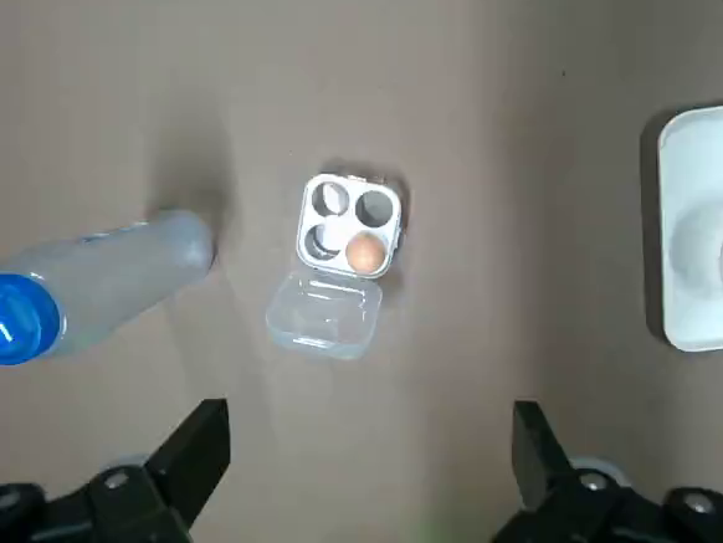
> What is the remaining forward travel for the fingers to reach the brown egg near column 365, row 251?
347 millimeters in the pointing direction.
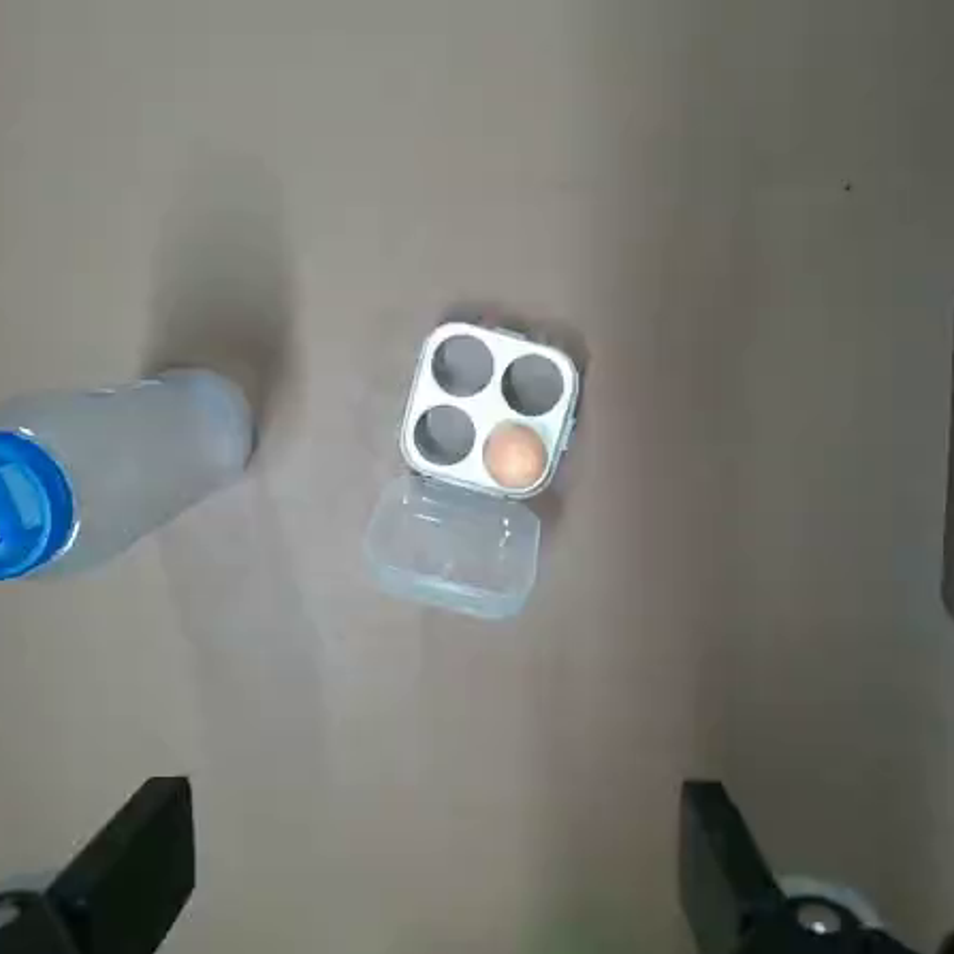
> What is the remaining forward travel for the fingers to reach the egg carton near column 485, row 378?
409 millimeters in the pointing direction.
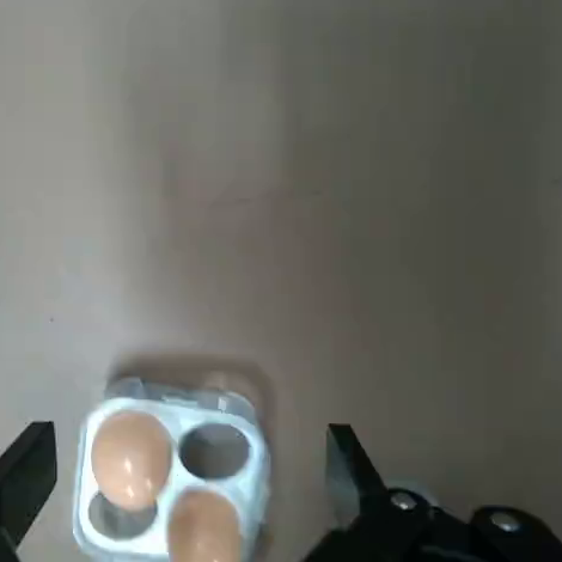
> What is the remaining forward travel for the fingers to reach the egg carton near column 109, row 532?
97 millimeters in the pointing direction.
